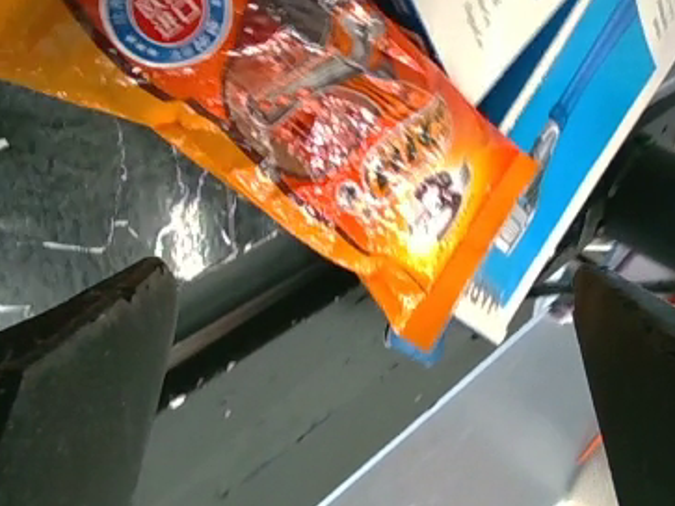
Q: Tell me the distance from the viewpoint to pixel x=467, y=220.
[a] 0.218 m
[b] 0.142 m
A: a
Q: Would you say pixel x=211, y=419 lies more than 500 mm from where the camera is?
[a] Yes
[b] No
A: b
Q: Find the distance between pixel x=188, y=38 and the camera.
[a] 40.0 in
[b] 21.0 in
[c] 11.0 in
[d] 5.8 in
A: d
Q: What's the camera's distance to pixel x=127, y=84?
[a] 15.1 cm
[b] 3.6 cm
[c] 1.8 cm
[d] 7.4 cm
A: a
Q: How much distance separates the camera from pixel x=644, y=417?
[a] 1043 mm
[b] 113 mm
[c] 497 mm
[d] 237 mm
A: b
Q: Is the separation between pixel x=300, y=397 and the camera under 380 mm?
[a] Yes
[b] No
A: a
